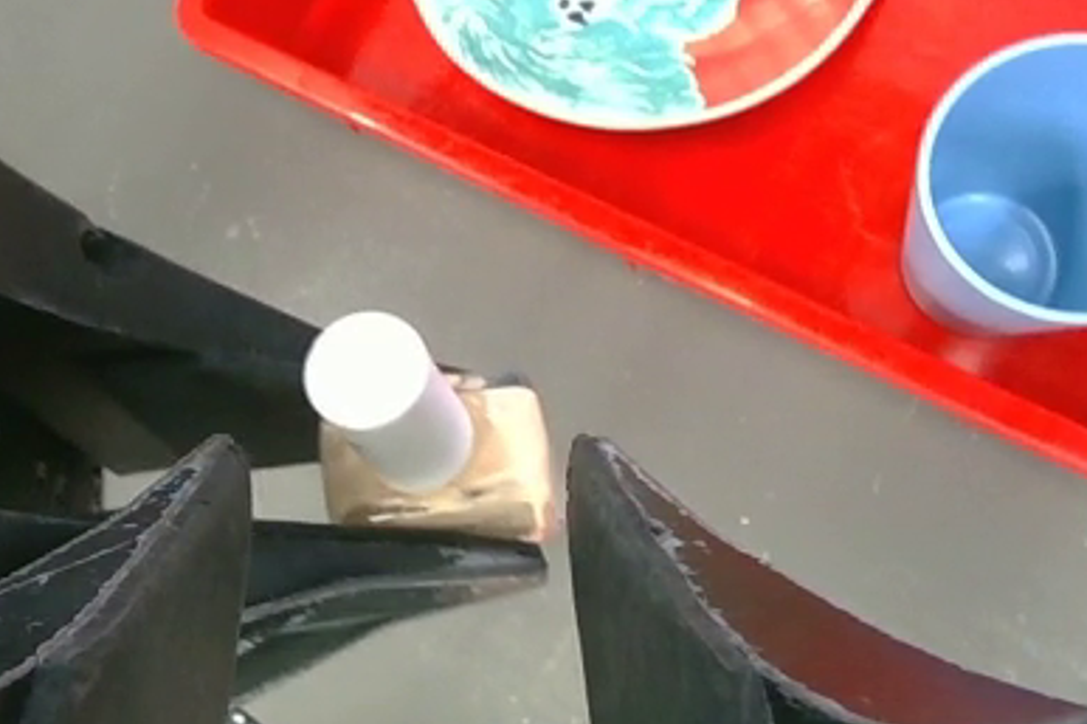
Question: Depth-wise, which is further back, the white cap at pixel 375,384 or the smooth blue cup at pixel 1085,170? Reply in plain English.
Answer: That would be the smooth blue cup.

